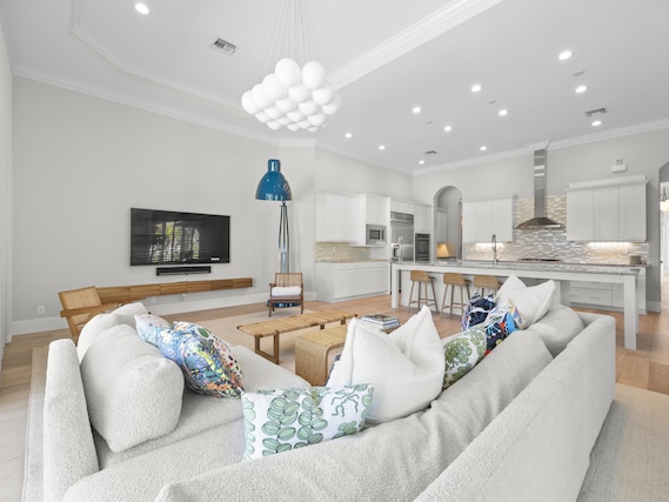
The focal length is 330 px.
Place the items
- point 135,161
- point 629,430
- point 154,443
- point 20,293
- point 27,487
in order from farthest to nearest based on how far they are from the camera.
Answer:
point 135,161, point 20,293, point 629,430, point 27,487, point 154,443

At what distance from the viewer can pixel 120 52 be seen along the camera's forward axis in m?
4.01

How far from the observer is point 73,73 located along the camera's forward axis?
14.3 feet

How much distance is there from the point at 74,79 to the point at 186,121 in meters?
1.48

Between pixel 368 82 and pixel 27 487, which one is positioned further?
pixel 368 82

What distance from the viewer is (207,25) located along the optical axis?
137 inches

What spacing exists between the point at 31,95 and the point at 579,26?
642 centimetres

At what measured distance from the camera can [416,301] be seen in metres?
5.95

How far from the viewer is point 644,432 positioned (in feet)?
6.49

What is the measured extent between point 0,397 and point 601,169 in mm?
8931

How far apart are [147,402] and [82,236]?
4.61 meters

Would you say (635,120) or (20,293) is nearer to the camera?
(20,293)

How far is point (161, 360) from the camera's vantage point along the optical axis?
123 cm

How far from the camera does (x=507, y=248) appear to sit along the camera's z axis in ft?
24.2

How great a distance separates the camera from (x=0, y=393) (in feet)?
8.69

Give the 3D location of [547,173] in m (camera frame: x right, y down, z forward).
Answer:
(4.55, -1.66, 6.85)

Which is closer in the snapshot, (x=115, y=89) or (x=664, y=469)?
(x=664, y=469)

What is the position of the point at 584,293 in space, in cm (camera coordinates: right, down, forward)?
(466, 79, 594)

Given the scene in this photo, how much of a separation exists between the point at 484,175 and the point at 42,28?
796cm

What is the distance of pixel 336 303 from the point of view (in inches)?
259

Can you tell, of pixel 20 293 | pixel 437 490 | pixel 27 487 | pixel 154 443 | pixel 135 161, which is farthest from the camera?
pixel 135 161

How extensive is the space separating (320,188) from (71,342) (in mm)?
5723

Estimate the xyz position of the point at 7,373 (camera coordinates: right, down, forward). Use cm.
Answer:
(-297, 111, 304)
